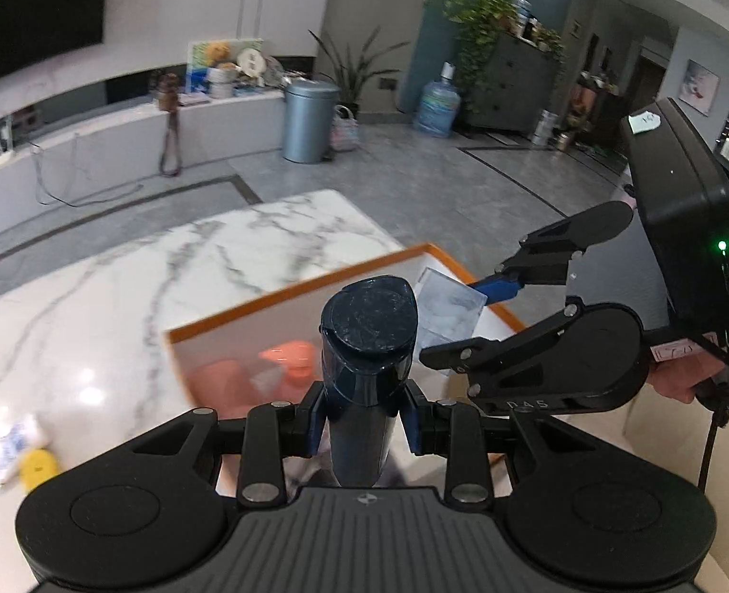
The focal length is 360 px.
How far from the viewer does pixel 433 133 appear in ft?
7.873

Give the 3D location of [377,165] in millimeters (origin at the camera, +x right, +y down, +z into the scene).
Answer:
(66, -691, 1797)

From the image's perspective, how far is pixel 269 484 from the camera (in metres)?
0.061

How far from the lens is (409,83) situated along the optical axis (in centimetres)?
222.8

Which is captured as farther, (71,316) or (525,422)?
(71,316)

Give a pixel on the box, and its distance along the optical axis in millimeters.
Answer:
[449, 310], 217 millimeters

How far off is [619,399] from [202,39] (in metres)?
1.962

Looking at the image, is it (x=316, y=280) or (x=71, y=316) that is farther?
(x=71, y=316)

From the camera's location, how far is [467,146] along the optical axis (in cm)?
240.6

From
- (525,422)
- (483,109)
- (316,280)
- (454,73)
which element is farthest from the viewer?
(483,109)

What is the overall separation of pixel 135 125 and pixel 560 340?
66.09 inches

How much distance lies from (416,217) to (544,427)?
145.6 cm

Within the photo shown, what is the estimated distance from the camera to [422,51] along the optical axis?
6.740ft

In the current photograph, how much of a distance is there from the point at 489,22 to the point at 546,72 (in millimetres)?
1007

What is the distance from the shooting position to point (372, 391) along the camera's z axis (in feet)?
0.333

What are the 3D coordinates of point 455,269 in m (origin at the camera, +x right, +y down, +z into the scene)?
(0.098, -0.030, 0.379)

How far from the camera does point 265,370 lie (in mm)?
357

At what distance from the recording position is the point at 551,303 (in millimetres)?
1264
